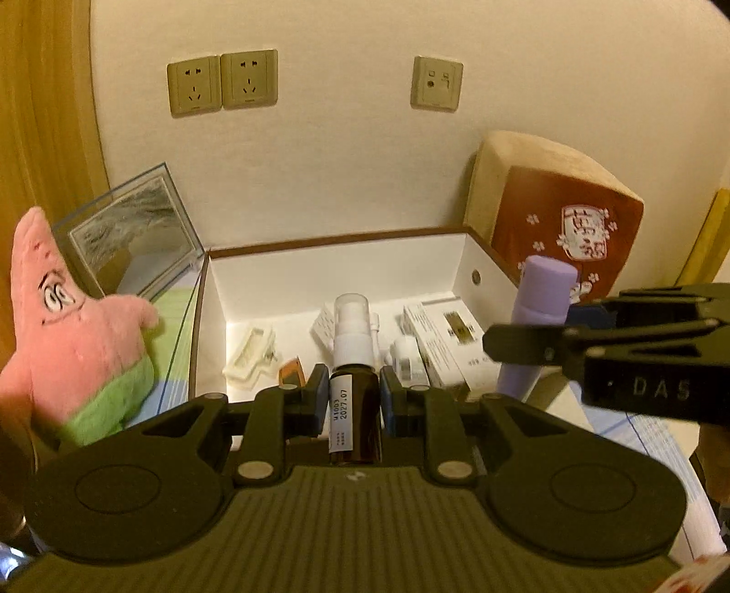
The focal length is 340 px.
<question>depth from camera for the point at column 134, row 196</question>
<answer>Approximately 16.0 in</answer>
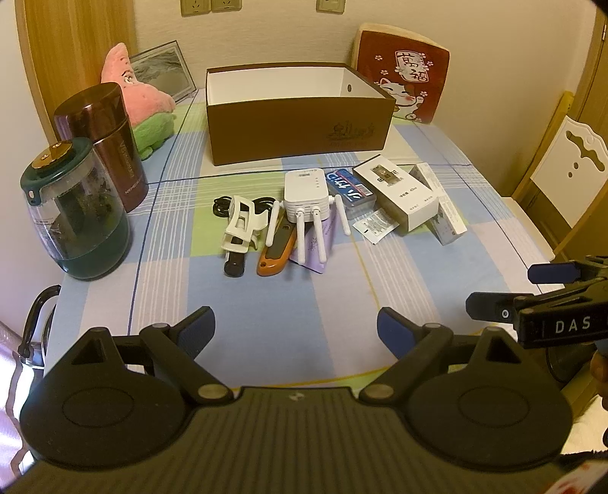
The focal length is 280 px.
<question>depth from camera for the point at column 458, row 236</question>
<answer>Approximately 14.3 in</answer>
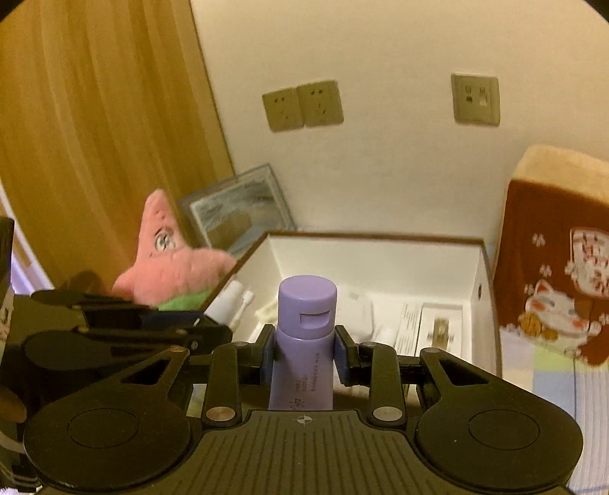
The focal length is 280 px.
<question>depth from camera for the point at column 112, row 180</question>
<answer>Approximately 15.8 in</answer>
